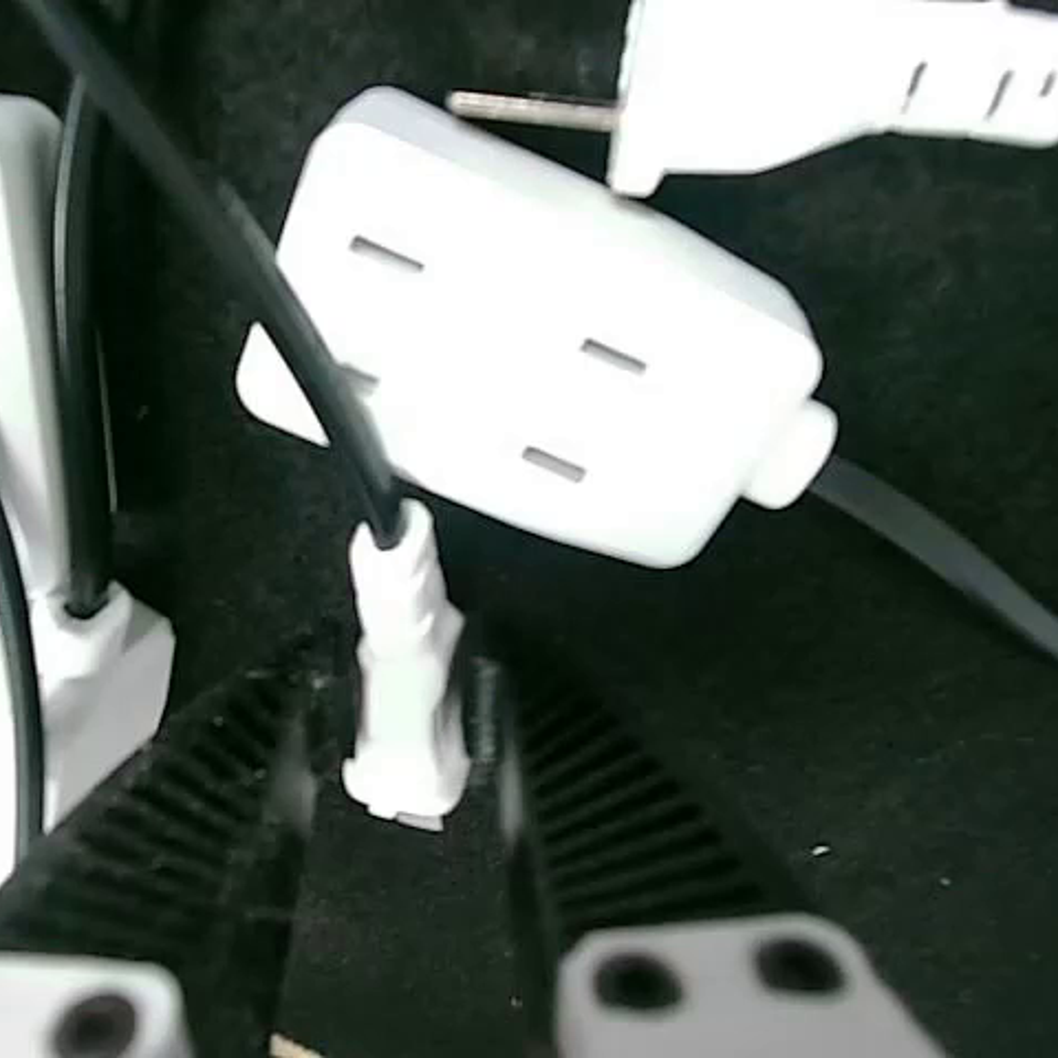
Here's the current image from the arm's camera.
Query: Estimate the physical length of the white outlet socket block from the picture. (Unit: millimetres)
Result: 61
Query: Any idea how wide the white outlet socket block is, in millimetres?
Result: 34
Query: The white outlet socket block and the black counter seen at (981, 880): which one is nearer to the camera?
Result: white outlet socket block
